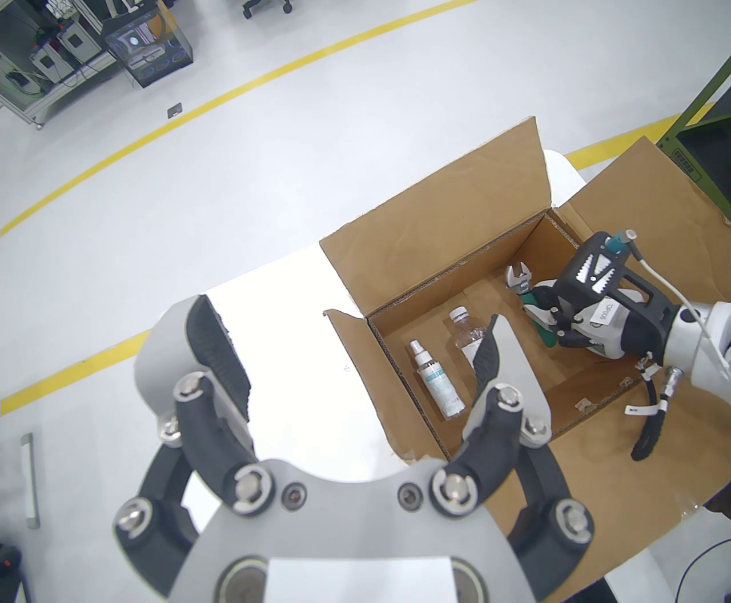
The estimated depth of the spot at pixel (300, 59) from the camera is 6 feet.
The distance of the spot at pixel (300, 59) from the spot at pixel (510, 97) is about 5 feet.
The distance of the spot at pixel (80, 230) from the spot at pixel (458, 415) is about 8 feet.
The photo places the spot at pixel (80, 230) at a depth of 5 feet.
